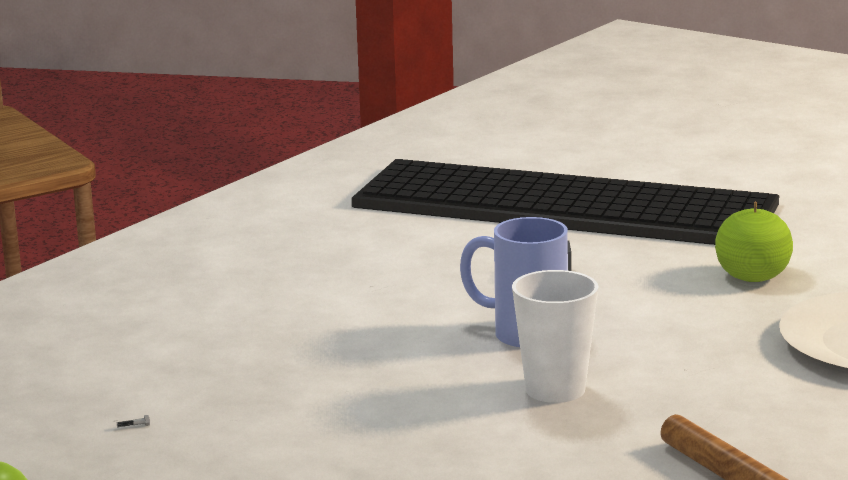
The camera's distance to the keyboard at (558,200) is greater than its distance to the cup at (555,332) by 0.44 m.
Along the optical axis, the spot at (60,91) is offset behind the spot at (731,348) by 3.30 m.
Between the spot at (435,212) and the spot at (512,335), the one lying at greater depth is the spot at (435,212).
The photo places the spot at (16,415) at a depth of 1.63 m.
The distance between the lens and the spot at (487,283) is 1.87 m.
The distance from the camera to the spot at (527,357) comes out to 1.62 m.
The real-world distance between the keyboard at (558,200) and the cup at (555,332) is approximately 0.46 m.
